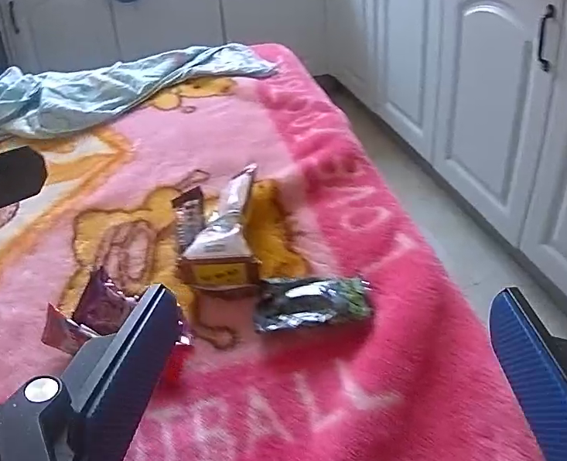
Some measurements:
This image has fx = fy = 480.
How far is the spot at 24,214 from where the picture was taken? (Unit: mm) Answer in a sentence. Relative to the camera, the spot at 24,214 sits at a depth of 448 millimetres.
Estimate depth: the spot at 462,6. (Unit: mm) Answer in a sentence. The picture puts the spot at 462,6 at a depth of 931 millimetres.
Looking at this photo, what's the depth of the spot at 196,76? (Unit: mm) Answer in a sentence. The spot at 196,76 has a depth from the camera of 704 millimetres.
Camera-wise, the spot at 420,157 or the spot at 175,275, which is closer? Answer in a sentence. For the spot at 420,157 versus the spot at 175,275, closer to the camera is the spot at 175,275.
Find the distance between the spot at 466,19 and the camera. (Unit: mm) Answer in a sentence. The spot at 466,19 lies at roughly 936 millimetres from the camera.
i need the depth for the spot at 561,225
(Unit: mm) Answer in a sentence. Measured from the camera, the spot at 561,225 is 831 millimetres away.
